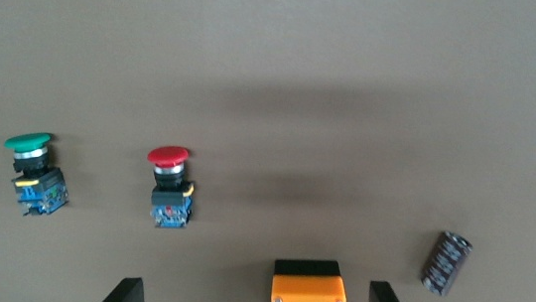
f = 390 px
Q1. Would sliding the red button at pixel column 169, row 156 a little leftward in the image bring it nearer to the green-capped button at pixel column 26, row 143?
A1. Yes

Q2. Looking through the camera, which side of the green-capped button at pixel column 26, row 143 does the red button at pixel column 169, row 156 sit on, left or right?
A2. Right

